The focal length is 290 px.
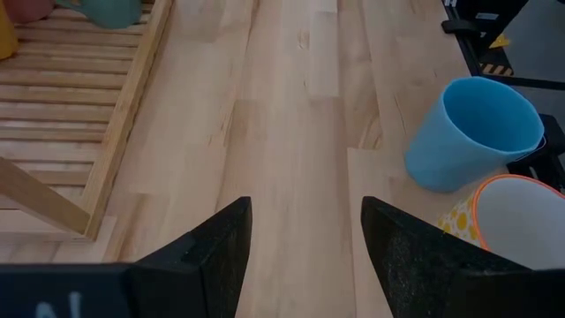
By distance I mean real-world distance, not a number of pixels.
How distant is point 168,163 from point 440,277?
298 millimetres

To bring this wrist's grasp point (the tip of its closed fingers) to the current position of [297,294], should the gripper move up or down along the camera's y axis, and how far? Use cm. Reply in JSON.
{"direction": "down", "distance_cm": 10.0}

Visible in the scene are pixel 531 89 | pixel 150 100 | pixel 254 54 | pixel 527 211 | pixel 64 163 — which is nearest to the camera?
pixel 527 211

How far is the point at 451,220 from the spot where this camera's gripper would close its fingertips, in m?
0.170

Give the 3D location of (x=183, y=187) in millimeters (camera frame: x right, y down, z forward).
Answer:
(-106, 26, 299)

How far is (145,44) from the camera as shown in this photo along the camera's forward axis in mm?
378

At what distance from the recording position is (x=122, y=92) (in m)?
0.335

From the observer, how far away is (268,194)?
0.991 ft

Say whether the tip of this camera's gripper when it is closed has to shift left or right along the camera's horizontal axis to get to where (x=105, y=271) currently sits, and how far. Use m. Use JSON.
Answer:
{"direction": "left", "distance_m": 0.032}

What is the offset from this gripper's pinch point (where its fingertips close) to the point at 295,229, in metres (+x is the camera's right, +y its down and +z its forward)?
(0.001, 0.047, 0.177)

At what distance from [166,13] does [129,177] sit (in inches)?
10.80

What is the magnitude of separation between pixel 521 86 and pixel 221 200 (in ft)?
6.958

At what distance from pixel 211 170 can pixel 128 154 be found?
3.73 inches

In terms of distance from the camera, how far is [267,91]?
0.375 m

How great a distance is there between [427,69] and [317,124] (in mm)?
206

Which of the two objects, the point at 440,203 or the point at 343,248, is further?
the point at 440,203

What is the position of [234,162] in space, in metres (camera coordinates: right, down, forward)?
(-0.056, 0.000, 0.318)

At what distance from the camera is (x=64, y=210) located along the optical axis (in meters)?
0.225

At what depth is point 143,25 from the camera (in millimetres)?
415

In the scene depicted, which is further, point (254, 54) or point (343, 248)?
point (254, 54)

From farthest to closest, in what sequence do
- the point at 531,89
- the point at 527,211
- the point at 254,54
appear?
1. the point at 531,89
2. the point at 254,54
3. the point at 527,211

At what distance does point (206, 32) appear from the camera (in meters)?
0.426

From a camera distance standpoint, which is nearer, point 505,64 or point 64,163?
point 64,163

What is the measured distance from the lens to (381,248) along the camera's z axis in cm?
8.9

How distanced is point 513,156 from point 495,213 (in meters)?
0.052

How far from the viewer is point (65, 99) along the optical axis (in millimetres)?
341

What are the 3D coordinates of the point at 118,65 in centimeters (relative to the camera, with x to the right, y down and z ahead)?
(-21.8, -12.7, 37.2)
